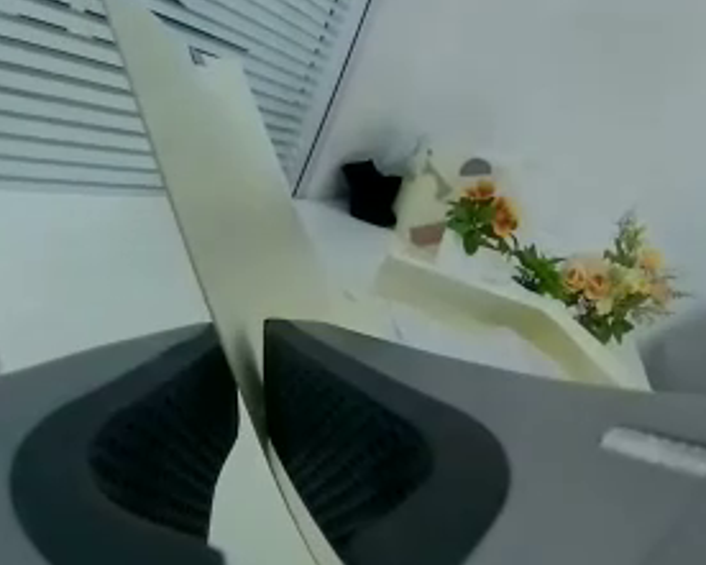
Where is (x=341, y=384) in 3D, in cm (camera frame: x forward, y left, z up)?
(9.0, 0.2, -2.2)

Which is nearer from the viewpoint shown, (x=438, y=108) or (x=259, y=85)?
(x=259, y=85)

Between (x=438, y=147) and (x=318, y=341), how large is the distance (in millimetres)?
619

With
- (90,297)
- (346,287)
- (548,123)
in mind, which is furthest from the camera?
(548,123)

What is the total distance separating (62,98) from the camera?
283 mm

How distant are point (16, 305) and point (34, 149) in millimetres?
199

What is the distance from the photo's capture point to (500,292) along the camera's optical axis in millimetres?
457

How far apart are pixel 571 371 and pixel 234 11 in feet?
1.884

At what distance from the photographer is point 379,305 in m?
0.430

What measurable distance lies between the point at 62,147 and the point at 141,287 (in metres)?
0.189

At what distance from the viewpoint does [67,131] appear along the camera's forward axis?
30.8 cm

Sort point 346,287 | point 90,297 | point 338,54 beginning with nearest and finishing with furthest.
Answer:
point 90,297 < point 346,287 < point 338,54

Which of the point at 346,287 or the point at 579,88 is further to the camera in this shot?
the point at 579,88

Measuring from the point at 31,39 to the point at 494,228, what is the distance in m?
0.595

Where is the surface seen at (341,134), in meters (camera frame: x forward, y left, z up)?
(0.634, 0.013, 0.250)

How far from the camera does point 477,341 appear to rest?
1.428ft

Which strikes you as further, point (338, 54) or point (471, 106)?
point (471, 106)

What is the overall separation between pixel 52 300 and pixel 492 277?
52.0cm

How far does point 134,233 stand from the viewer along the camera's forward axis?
0.355m

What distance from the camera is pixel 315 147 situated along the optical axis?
0.613 metres

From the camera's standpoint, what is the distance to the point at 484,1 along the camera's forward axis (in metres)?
0.634

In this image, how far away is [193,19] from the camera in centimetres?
34.1

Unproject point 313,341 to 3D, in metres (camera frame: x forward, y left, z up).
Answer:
(0.104, 0.010, -0.015)
